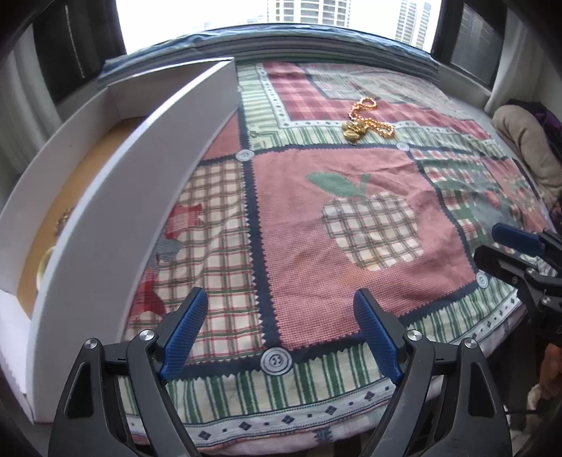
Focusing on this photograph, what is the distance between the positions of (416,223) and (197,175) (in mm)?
266

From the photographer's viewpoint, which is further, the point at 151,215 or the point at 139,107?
the point at 139,107

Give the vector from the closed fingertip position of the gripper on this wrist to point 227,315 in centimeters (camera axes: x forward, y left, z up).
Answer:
(2.6, 4.0, -2.9)

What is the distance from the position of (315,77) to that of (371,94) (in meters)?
0.141

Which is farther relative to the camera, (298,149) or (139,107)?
(139,107)

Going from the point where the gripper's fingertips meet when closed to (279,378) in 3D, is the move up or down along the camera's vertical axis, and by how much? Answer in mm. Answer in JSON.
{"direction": "down", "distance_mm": 72}

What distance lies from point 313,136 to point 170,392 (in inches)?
13.50

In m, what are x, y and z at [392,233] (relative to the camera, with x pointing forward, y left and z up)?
(0.206, -0.119, -0.001)

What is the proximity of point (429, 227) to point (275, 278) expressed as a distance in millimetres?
183

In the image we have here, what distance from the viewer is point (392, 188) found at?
0.238m

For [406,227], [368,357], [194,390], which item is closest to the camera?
[194,390]

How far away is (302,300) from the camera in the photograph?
6.69 inches

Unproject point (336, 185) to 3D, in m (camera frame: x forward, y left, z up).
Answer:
(0.239, -0.065, 0.055)

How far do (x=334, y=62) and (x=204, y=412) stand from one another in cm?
77.2

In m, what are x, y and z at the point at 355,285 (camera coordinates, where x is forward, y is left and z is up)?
(0.173, -0.065, -0.045)

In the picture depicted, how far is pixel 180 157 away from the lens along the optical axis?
0.214 meters

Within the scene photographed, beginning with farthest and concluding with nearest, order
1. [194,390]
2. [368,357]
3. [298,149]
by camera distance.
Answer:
[298,149] > [368,357] > [194,390]

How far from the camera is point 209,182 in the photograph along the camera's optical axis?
24.1 cm

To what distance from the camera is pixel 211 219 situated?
0.214 meters

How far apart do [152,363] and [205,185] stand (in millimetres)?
212

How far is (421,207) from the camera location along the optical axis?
222mm

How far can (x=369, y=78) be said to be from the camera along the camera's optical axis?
0.451 m

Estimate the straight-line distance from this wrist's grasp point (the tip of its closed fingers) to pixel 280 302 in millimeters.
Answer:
43

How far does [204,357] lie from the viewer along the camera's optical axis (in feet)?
0.441

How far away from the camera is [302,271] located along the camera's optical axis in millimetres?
186

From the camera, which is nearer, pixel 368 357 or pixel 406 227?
pixel 368 357

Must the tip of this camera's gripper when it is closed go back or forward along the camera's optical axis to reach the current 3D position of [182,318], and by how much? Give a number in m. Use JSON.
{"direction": "back", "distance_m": 0.047}
